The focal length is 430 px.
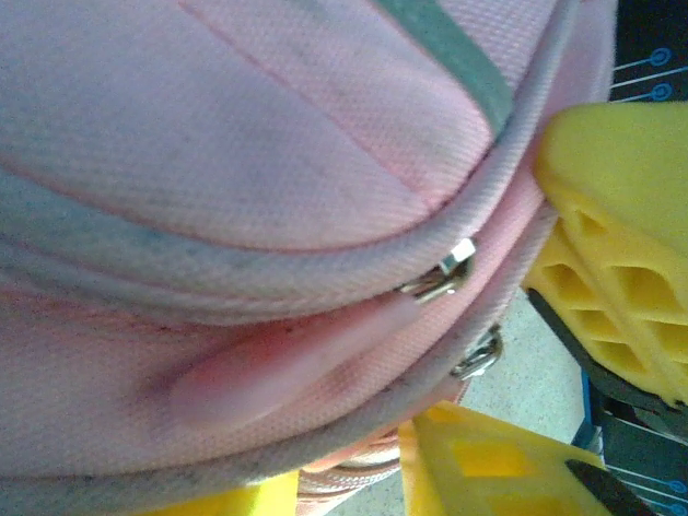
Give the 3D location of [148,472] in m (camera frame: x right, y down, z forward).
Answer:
(-0.027, 0.030, 0.059)

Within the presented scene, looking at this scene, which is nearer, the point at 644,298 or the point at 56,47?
the point at 56,47

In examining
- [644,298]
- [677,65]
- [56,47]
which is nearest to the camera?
[56,47]

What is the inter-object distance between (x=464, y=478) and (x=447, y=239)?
0.033 meters

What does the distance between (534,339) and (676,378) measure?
39.0cm

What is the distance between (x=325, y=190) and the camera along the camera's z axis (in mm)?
51

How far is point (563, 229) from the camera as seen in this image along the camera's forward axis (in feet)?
0.250

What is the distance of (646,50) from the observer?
1.533 ft

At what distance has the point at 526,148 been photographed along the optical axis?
0.075m

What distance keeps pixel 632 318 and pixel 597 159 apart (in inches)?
1.17

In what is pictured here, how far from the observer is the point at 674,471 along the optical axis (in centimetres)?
55.9

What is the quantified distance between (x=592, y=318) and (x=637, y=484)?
2.279ft

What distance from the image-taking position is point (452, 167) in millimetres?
61

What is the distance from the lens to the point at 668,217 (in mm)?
63

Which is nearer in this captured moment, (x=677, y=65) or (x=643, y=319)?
(x=643, y=319)

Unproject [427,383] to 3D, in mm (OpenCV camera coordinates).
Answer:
(13, 20, 68)

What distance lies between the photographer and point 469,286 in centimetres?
6.9

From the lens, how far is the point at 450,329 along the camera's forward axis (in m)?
0.070

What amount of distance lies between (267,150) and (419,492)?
0.196 feet

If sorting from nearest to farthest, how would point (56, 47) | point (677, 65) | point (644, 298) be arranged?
point (56, 47), point (644, 298), point (677, 65)

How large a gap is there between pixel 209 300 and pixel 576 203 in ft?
0.196

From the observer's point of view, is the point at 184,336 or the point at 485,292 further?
the point at 485,292

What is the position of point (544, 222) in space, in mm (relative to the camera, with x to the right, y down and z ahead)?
(36, -6, 76)
